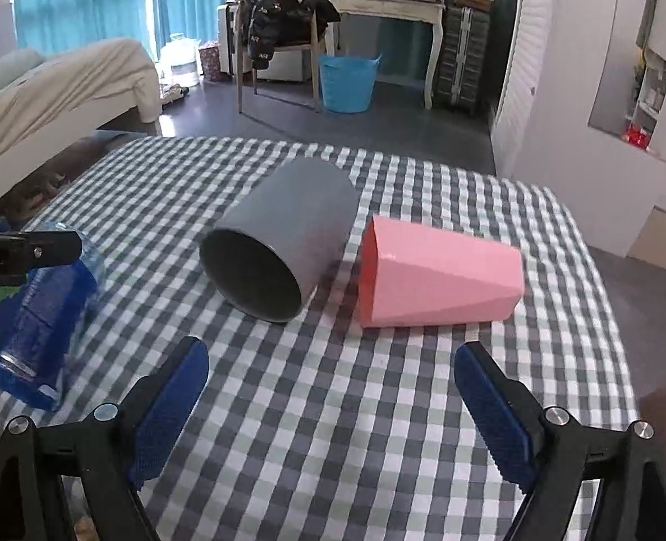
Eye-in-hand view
Depth estimate for the pink faceted cup, please. In meters, please. Number only. Answer "absent" if you can't see it.

0.178

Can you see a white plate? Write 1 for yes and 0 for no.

0

Depth to the spot at (x=423, y=396), please. In meters, please. Number only.

0.181

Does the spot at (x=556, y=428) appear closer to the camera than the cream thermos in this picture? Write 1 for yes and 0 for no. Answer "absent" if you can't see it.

absent

Which one is more in the foreground, the spot at (x=511, y=23) or the grey cup? Answer "absent" if you can't see it.

grey cup

